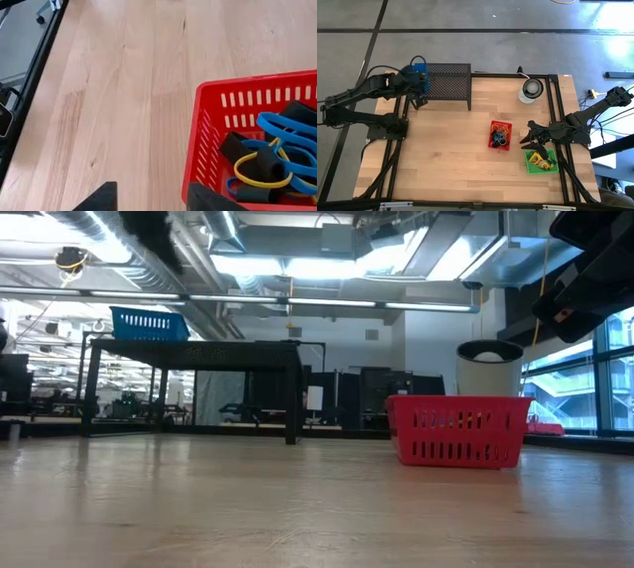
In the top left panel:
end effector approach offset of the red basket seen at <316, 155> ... 4in
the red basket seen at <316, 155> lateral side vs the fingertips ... Right
